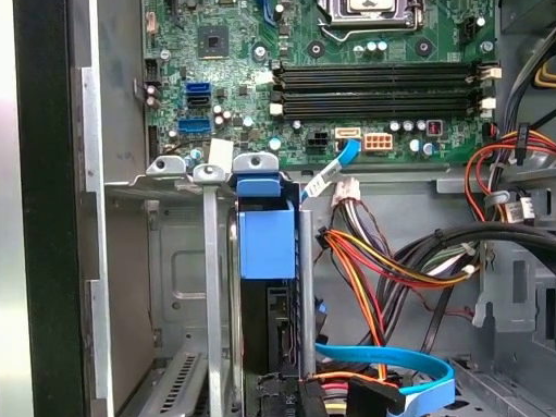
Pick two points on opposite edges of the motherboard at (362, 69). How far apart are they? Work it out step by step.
Real span ≈ 24.2 cm
Edges: (145, 69), (498, 69)
Span in pixels = 498 - 145 = 353 px
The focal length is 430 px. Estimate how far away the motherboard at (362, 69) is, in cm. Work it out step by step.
Distance = focal length · real span / span in pixels = 430 · 24.2 / 353 = 29.5 cm
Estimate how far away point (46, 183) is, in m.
0.151
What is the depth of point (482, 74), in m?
0.290
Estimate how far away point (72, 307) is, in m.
0.153
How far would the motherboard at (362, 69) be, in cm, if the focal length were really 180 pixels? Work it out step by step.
Distance = focal length · real span / span in pixels = 180 · 24.2 / 353 = 12.3 cm
